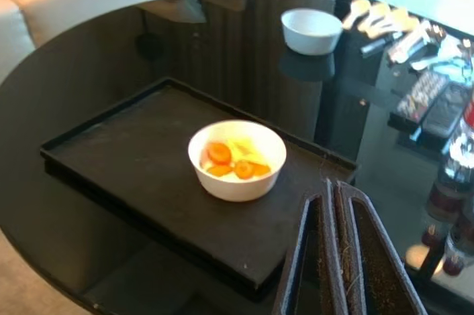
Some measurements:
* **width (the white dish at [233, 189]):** 11.9 centimeters
